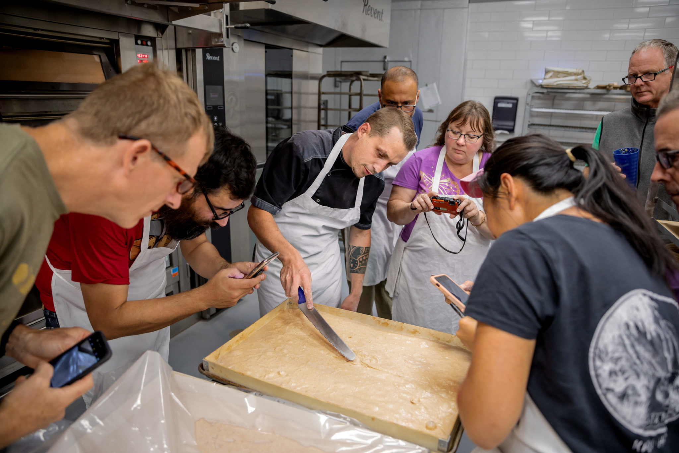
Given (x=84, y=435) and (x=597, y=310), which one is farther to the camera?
(x=84, y=435)

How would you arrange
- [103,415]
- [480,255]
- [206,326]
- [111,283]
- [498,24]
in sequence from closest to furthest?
1. [103,415]
2. [111,283]
3. [480,255]
4. [206,326]
5. [498,24]

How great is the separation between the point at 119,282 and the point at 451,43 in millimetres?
5487

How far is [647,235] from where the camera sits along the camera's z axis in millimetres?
831

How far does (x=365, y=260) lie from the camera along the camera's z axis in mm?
2199

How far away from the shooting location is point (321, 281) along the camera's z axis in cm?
200

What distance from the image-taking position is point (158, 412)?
101 cm

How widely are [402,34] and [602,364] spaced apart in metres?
5.74

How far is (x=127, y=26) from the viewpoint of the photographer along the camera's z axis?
6.78 feet

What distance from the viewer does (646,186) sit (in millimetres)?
2037

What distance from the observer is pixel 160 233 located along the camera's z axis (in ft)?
4.87

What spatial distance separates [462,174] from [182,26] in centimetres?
177

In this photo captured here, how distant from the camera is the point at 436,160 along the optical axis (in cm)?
213

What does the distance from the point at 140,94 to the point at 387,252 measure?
2228 millimetres

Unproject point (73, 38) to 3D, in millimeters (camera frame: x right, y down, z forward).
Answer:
(-1199, -847, 1862)

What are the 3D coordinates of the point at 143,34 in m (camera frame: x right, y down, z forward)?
(-1.03, -1.00, 2.16)

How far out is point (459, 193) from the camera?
206cm

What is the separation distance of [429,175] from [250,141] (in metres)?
1.64

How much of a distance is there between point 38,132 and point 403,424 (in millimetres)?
998

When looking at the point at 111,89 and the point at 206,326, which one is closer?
the point at 111,89

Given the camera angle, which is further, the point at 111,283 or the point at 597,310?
the point at 111,283

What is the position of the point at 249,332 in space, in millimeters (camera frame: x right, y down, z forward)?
(-316, 372, 1449)

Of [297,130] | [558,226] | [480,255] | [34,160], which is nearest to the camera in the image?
[34,160]
